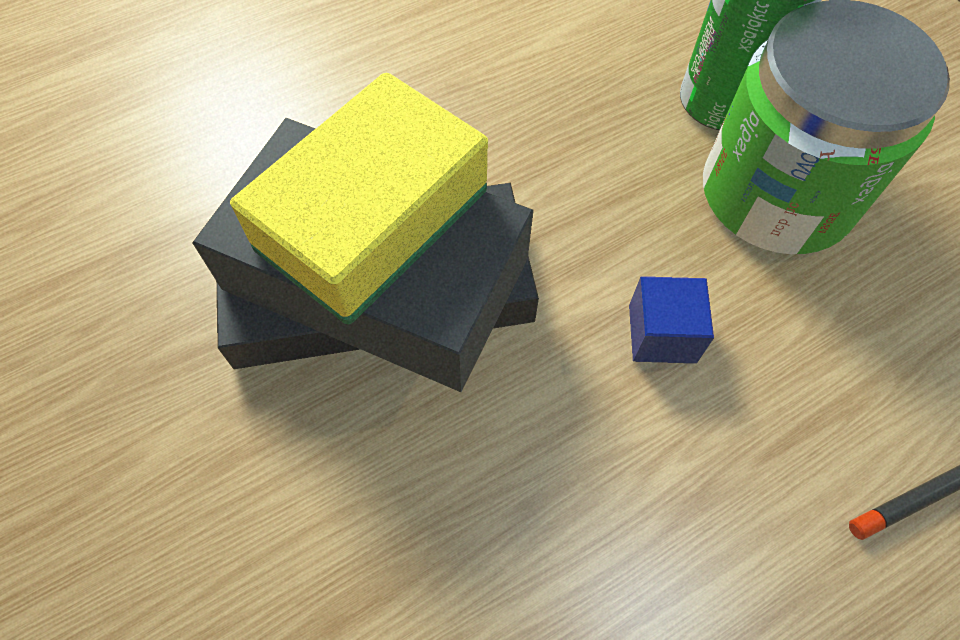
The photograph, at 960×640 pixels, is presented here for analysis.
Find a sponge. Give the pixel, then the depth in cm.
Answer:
(364,195), 29.1 cm

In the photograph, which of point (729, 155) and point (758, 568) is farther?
point (729, 155)

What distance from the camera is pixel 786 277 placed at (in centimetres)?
40.0

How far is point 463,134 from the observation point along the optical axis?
30.5cm

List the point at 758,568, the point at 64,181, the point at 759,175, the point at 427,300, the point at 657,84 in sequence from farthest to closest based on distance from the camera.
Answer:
the point at 657,84
the point at 64,181
the point at 759,175
the point at 758,568
the point at 427,300

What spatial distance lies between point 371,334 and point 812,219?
228 millimetres

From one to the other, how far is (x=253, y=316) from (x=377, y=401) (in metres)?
0.073

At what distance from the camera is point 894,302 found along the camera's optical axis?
0.394 m

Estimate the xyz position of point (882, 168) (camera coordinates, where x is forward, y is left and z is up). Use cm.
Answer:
(33.7, -18.4, 6.9)

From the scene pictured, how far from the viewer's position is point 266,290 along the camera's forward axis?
33.5 centimetres

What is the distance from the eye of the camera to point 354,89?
0.460 meters

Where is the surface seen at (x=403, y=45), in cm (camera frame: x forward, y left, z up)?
(47.7, 5.0, 17.8)

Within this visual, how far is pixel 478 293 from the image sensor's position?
313mm

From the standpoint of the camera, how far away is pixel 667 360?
37.4cm

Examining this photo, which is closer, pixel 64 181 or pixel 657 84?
pixel 64 181

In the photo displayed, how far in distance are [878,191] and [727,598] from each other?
8.20 inches

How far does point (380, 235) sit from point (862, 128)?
21.2 cm

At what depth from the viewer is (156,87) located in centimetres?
45.9

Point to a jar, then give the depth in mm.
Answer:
(823,124), 322 mm
